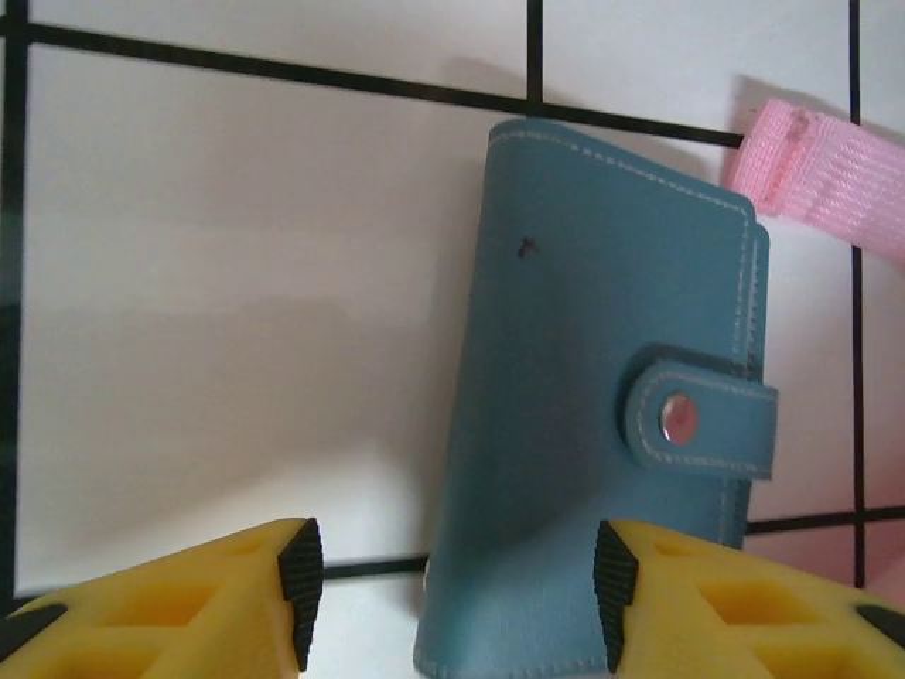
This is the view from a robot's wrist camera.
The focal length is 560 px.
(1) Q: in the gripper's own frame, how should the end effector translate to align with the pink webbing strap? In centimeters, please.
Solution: right: 9.5 cm and up: 4.7 cm
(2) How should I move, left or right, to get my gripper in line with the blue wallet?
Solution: right
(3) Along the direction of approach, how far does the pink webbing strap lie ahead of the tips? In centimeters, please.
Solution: 7.8 cm
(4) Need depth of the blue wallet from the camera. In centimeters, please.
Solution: 10.9 cm
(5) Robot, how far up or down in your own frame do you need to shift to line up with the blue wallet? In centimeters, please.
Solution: up: 1.4 cm
